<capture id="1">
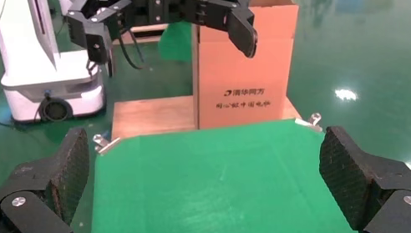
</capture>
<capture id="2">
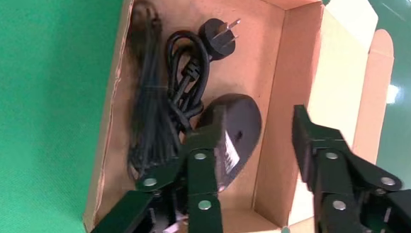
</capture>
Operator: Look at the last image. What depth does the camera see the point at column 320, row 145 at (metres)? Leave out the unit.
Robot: 0.12
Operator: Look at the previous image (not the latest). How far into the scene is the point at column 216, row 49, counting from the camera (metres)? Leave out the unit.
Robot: 1.22
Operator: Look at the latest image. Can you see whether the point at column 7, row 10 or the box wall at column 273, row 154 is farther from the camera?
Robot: box wall at column 273, row 154
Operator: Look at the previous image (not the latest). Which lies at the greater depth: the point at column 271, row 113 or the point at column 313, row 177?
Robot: point at column 271, row 113
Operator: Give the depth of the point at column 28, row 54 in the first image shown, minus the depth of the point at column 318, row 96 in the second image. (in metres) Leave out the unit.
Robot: 1.38
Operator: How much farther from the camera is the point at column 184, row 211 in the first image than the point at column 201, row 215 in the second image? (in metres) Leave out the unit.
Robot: 0.65
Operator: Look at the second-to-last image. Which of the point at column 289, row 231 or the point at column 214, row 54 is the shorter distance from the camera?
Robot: point at column 289, row 231
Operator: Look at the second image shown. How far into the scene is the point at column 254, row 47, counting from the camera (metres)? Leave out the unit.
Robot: 0.30
